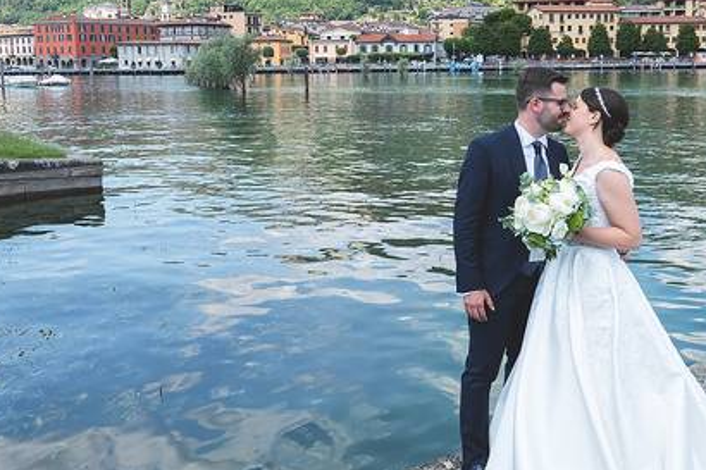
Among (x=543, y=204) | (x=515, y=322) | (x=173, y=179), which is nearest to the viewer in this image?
(x=543, y=204)

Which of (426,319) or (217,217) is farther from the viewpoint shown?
(217,217)

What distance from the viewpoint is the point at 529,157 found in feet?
16.6

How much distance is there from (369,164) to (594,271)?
79.8 ft

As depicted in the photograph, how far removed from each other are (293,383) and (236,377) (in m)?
0.68

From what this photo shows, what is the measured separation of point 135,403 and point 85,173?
1424 cm

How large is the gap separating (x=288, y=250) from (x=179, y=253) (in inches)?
78.8

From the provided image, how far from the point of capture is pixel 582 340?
4.50 meters

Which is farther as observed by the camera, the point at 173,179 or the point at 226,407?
the point at 173,179

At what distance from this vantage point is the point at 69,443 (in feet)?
25.9

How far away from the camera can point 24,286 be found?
13350mm

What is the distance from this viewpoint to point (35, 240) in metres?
16.8

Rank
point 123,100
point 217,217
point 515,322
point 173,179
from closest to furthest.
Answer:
point 515,322
point 217,217
point 173,179
point 123,100

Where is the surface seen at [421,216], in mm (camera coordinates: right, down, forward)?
(1687, -492, 18441)

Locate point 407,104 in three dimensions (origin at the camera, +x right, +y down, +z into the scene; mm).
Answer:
(4878, -11359, 65963)

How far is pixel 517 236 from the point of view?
5072mm

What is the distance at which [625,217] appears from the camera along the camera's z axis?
14.5ft

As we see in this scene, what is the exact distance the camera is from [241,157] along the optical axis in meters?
31.8

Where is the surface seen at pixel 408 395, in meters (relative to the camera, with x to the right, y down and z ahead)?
(0.65, 1.69, 8.62)

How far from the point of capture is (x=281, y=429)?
26.2ft

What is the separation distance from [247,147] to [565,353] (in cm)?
3218

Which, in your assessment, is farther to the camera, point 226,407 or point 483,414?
point 226,407

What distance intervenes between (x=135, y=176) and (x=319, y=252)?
1314 centimetres
